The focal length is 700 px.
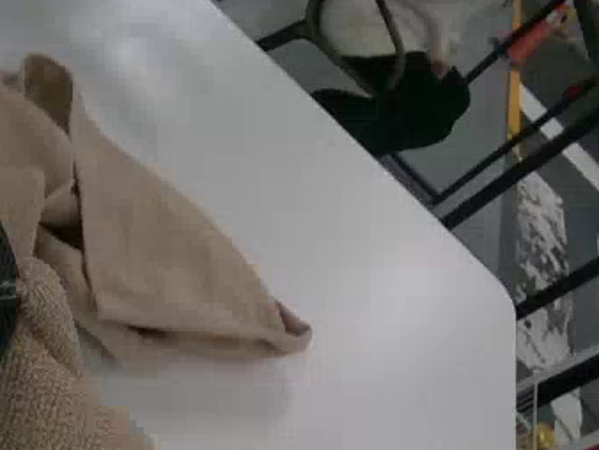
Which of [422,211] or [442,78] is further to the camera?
[442,78]

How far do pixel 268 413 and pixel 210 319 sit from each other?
89 mm

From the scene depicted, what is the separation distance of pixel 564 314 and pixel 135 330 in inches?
126.62

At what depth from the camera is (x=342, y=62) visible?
6.741ft

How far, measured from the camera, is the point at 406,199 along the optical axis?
804 millimetres

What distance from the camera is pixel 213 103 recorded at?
64.0 cm

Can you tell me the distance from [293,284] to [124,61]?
23.3 cm

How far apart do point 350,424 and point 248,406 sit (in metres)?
0.095

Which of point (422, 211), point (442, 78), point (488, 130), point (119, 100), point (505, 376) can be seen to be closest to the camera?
point (119, 100)

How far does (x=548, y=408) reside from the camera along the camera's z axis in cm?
256.3

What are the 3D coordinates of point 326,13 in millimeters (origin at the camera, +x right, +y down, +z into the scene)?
(74, -598, 2049)

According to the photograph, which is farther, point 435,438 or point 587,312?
point 587,312

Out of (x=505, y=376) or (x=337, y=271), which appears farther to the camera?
(x=505, y=376)

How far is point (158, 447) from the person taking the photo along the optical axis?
1.242 feet

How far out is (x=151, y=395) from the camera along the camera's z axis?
1.299 feet

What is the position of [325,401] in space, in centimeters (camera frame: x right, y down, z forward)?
(1.8, 12.8, 50.0)

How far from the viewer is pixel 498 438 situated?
0.633 m

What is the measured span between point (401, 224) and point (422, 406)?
0.760 ft

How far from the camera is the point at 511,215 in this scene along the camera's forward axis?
3618mm

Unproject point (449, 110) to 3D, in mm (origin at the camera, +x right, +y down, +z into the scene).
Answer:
(429, -327, 2091)

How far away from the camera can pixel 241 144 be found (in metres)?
0.632

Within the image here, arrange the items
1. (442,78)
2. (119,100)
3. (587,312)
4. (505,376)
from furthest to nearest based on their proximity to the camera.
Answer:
(587,312), (442,78), (505,376), (119,100)

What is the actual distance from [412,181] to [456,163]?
484 mm
